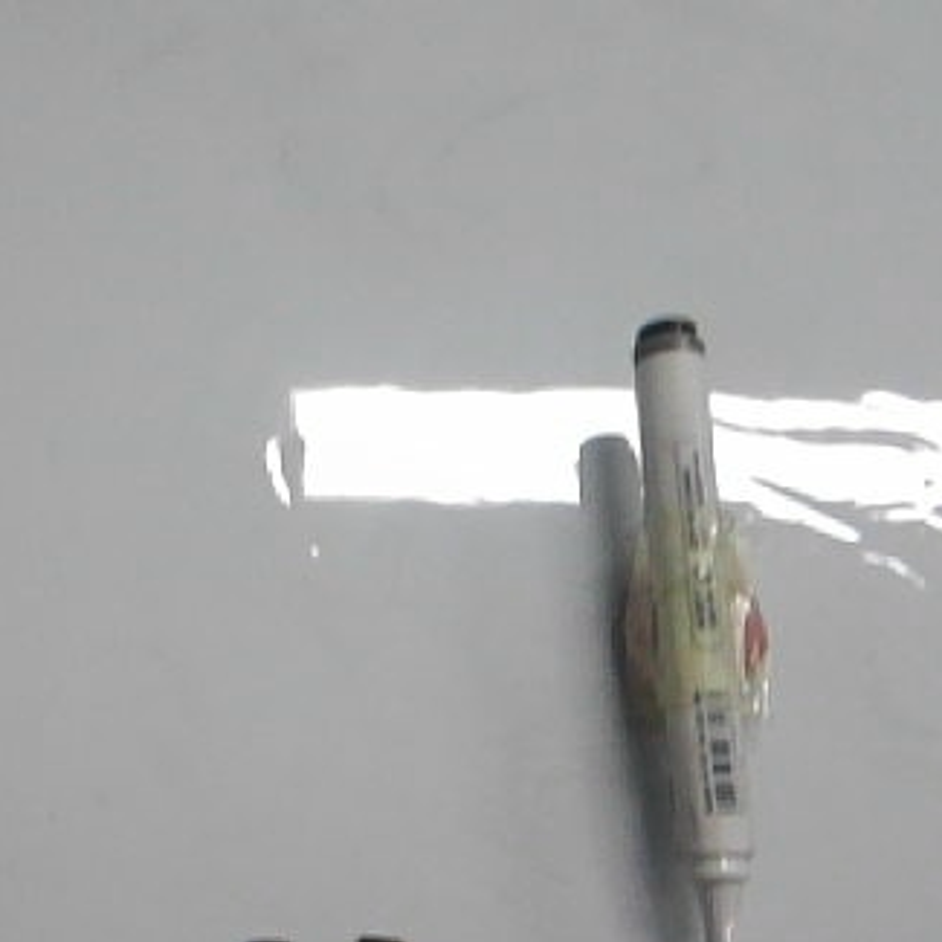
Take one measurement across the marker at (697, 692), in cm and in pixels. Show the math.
True span ≈ 12.0 cm
Opposite edges: (697, 328), (697, 894)
Span in the image = 894 − 328 = 566 px
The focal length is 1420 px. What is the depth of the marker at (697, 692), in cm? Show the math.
Distance = focal length × true span ÷ span in the image = 1420 × 12.0 ÷ 566 = 30.1 cm
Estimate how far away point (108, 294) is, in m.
0.329
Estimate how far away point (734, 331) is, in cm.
34.2
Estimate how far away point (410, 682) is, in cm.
30.6
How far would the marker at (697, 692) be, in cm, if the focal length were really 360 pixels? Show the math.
Distance = focal length × true span ÷ span in the image = 360 × 12.0 ÷ 566 = 7.6 cm
